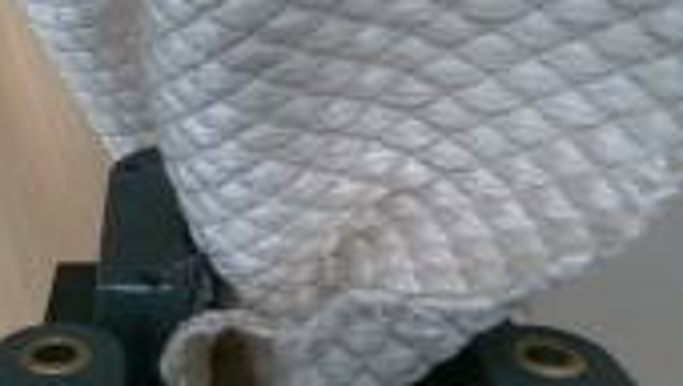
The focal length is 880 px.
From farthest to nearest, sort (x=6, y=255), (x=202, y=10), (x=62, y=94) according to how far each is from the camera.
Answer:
(x=62, y=94) → (x=6, y=255) → (x=202, y=10)

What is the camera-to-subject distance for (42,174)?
0.581 ft

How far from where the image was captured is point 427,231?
0.235 feet

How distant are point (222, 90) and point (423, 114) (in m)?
0.015

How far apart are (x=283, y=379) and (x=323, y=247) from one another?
13 mm

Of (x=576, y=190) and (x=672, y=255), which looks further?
(x=672, y=255)

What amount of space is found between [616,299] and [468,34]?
0.400 ft

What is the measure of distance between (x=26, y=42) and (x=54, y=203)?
1.77 inches

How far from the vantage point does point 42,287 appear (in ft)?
0.540

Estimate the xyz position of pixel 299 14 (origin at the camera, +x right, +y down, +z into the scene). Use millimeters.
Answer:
(-3, -13, 61)

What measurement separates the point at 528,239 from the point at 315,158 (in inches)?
0.66

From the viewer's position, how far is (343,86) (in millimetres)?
66

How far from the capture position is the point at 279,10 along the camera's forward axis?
0.061 m

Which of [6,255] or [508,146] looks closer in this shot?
[508,146]

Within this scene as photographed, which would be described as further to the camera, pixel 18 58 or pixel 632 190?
pixel 18 58

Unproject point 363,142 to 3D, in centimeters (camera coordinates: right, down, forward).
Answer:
(0.1, -0.4, 6.9)

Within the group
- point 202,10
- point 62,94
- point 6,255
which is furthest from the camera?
point 62,94

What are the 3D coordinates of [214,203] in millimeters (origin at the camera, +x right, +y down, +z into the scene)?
(-11, 1, 72)

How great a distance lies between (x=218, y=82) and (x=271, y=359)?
0.026 metres

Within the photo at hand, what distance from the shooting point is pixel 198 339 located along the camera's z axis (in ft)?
0.242

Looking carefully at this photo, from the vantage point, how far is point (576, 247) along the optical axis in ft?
0.224

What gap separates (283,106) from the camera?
2.59 inches

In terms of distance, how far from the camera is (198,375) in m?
0.076
